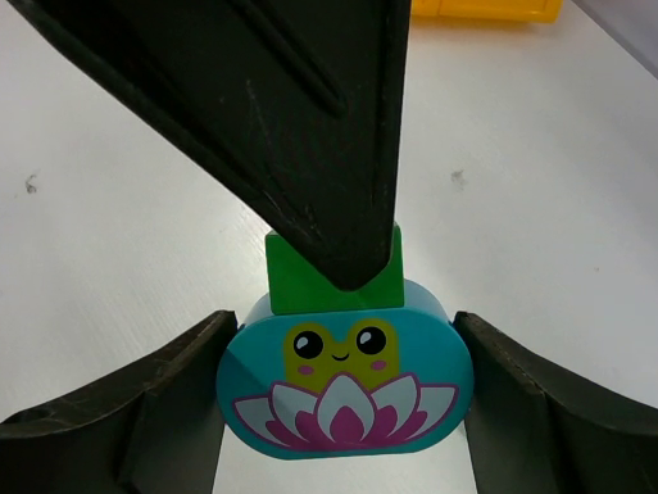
Question: Range to point x=582, y=121 in meters? Just the number.
Answer: 0.479

Question: Which of point x=221, y=76 and point x=489, y=157 is the camera farther from?
Answer: point x=489, y=157

Question: depth from camera for point x=189, y=44
Answer in meters. Just the number.
Answer: 0.078

Question: Point x=343, y=440 is how far from the camera in meters? Just the number.
Answer: 0.124

